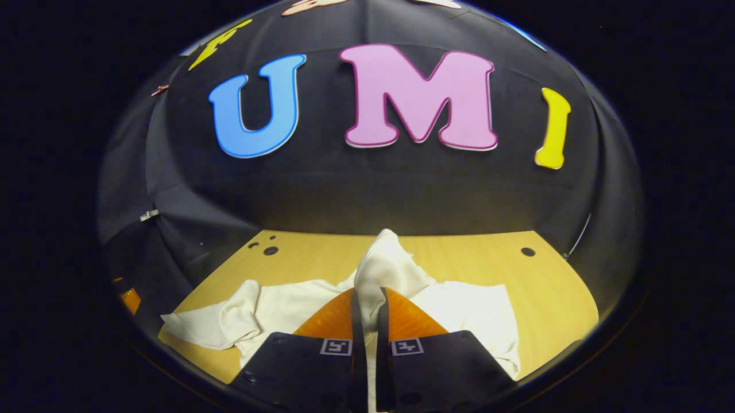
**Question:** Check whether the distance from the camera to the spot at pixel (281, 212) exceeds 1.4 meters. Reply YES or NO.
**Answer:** NO

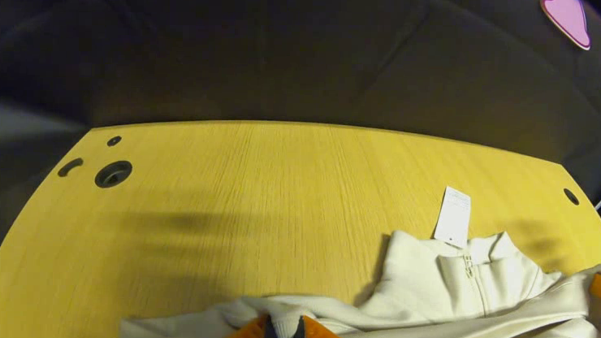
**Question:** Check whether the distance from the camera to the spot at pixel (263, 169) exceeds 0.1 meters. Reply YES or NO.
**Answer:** YES

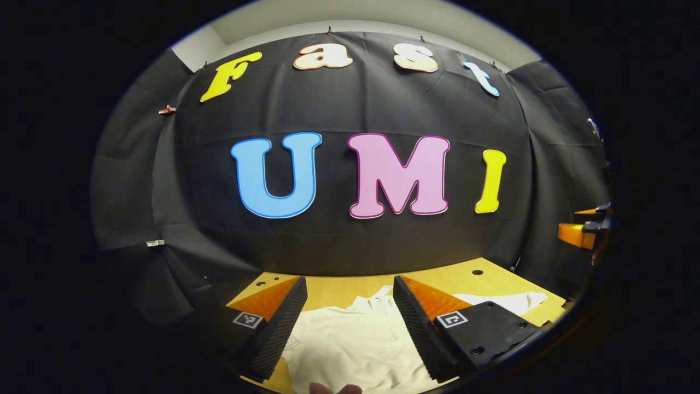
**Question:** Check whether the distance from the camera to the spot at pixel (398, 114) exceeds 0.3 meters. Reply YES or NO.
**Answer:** YES

